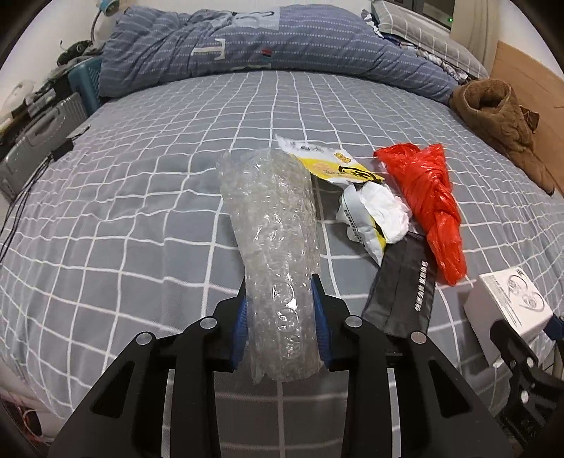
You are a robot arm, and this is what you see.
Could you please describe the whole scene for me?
The view looks down onto a bed covered with a grey sheet that has a white grid pattern. Several crumpled wrappers and bags lie on it, including clear, red, yellow and black ones, along with a small white box at the right. Pillows rest at the far end, and dark gripper parts show at the bottom of the view.
How far from the camera would you say the shiny red plastic bag at (429, 208) is? Give it in mm. Leave out the unit.
169
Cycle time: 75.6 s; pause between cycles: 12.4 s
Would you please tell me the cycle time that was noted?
The cycle time noted was 75.6 s.
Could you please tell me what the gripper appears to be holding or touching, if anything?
Possibly the clear, crumpled plastic wrap.
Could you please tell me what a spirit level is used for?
A spirit level is used to check whether a surface is perfectly horizontal or vertical.
